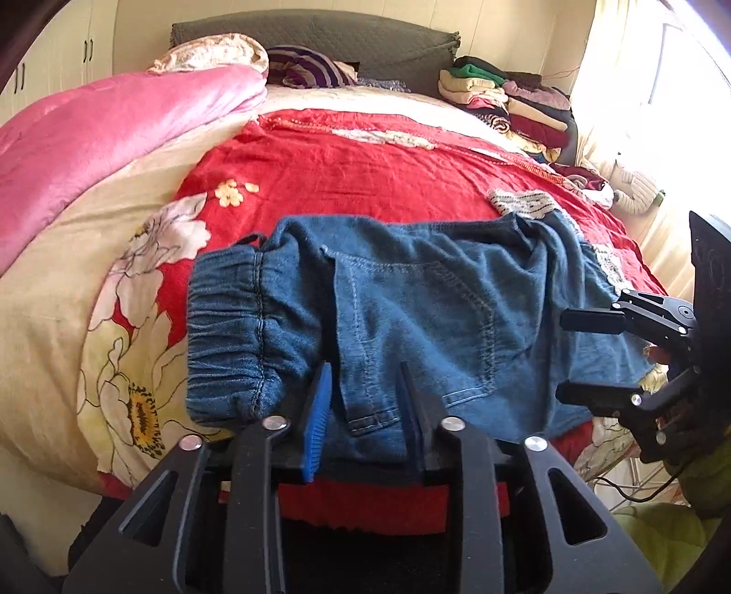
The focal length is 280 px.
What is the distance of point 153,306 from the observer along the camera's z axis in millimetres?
152

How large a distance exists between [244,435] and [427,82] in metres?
2.28

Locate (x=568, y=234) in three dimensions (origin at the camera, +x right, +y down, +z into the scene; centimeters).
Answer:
(23.8, -7.8, 25.6)

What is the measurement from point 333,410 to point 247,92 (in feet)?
2.87

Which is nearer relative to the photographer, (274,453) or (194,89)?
(274,453)

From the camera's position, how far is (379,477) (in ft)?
0.36

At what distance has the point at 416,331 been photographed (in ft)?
0.53

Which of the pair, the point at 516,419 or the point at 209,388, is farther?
the point at 516,419

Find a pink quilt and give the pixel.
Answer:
[114,136]

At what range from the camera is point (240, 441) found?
6.6 cm

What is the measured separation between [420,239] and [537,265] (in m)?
0.11

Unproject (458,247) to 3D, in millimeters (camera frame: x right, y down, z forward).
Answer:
(72, -41, 203)

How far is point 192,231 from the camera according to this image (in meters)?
0.19

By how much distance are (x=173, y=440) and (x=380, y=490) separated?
12.3 centimetres

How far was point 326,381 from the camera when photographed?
0.354 ft

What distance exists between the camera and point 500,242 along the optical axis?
9.12 inches

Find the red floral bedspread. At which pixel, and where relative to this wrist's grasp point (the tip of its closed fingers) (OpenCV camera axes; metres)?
(343,173), offset (-0.023, -0.184, 0.176)

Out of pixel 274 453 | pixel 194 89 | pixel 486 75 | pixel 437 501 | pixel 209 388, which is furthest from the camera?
pixel 486 75

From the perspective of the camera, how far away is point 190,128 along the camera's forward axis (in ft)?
1.51
